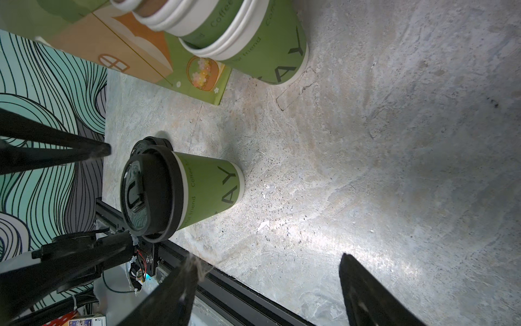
Question: Is the green paper cup at column 261, row 45 less than 110 millimeters from where the fingers end? Answer in JSON.
Answer: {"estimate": false}

Question: Along the approach direction, how far must the gripper still advance to reach the black lid at column 151, row 197? (in mm) Answer in JSON.
Answer: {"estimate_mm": 62}

Question: Sideways, where's the black lid at column 151, row 197 compared to the fingertips? (in mm) Answer in JSON. Positive means right.
Answer: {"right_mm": -98}

